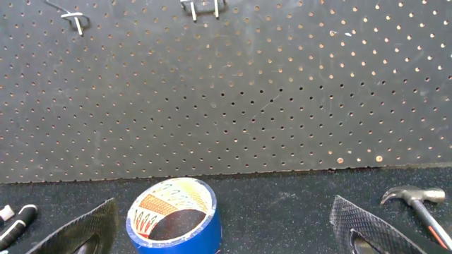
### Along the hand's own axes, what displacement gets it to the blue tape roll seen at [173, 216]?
6.7 centimeters to the left; 15.7 centimeters down; 12.7 centimeters forward

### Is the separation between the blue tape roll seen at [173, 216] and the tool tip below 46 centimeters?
yes

